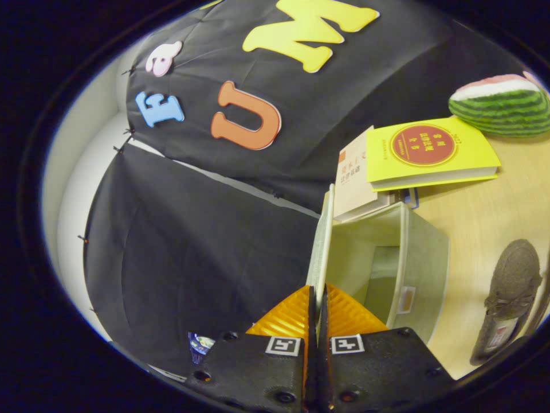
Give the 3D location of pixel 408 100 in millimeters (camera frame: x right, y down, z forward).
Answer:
(358, -366, 338)

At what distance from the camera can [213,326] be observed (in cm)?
83.0

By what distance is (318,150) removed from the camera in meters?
0.670

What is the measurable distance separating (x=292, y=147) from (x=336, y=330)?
0.726 meters

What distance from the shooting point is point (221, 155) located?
921 mm

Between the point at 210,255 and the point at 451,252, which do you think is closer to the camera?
the point at 451,252

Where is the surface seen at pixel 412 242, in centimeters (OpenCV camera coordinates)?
(15.7, 4.9, 16.8)

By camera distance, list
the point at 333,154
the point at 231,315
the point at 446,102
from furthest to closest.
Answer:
the point at 231,315
the point at 333,154
the point at 446,102

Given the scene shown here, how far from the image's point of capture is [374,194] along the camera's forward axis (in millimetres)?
334

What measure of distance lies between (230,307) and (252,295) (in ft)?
0.585

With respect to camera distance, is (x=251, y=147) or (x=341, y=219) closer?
(x=341, y=219)

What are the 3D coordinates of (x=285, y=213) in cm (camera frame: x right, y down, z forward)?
(6.0, 4.7, 106.9)

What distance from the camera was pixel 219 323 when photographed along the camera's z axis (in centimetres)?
85.4

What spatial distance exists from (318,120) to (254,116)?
0.254m

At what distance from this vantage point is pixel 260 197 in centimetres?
107.9

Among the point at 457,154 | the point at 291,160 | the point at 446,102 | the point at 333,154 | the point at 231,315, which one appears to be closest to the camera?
the point at 457,154

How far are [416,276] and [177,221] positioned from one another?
43.70 inches

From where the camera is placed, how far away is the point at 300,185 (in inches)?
35.53

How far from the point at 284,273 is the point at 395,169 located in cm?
91.0

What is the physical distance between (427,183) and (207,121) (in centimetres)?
89.4

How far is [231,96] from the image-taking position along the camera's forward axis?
58.6 centimetres

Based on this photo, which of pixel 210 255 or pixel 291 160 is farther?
pixel 210 255

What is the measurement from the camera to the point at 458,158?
18.8cm
